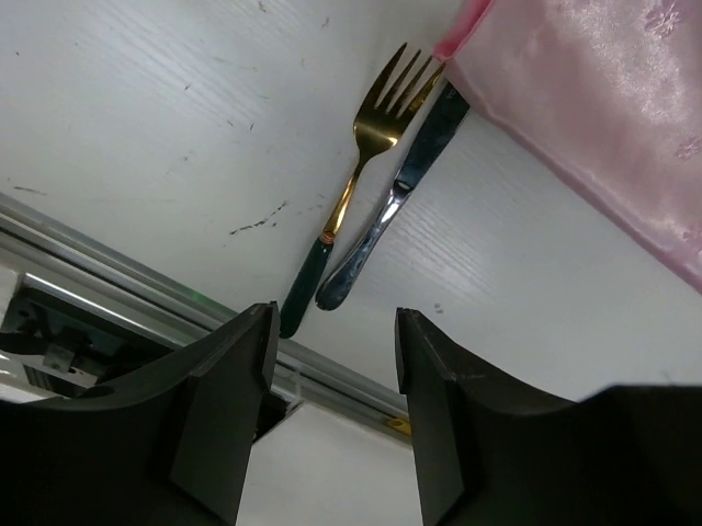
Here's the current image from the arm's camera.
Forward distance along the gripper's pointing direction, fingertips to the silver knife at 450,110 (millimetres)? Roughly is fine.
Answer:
98mm
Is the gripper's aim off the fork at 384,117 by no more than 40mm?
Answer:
yep
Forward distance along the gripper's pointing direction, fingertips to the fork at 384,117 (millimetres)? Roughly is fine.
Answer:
96mm
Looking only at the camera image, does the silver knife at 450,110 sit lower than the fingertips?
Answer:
nope
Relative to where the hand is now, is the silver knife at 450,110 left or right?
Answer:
right
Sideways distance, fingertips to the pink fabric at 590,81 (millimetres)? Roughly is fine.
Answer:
107mm to the right
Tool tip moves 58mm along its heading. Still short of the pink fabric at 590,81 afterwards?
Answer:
yep
